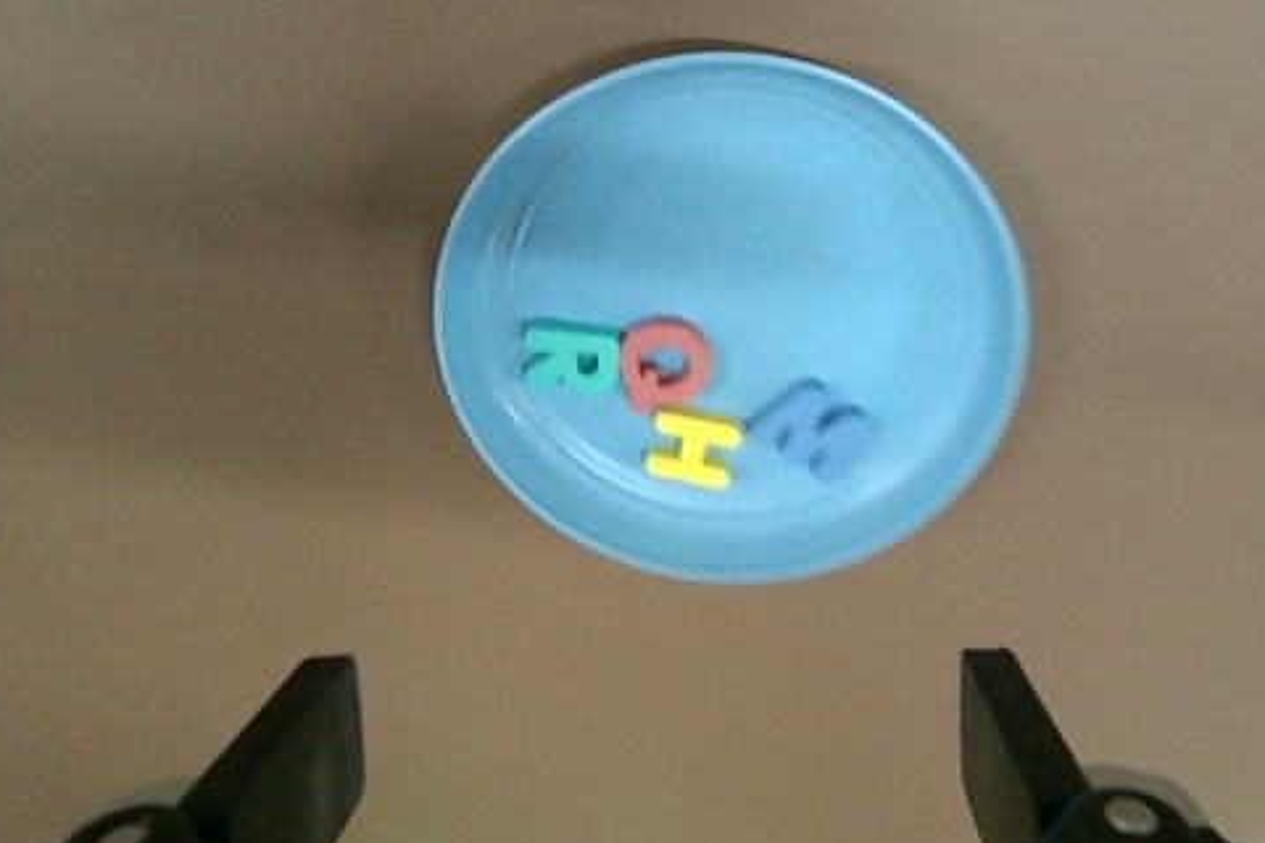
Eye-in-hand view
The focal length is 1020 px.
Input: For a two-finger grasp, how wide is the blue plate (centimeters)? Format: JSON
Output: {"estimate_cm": 19.6}
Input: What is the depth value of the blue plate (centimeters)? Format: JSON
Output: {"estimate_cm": 34.2}
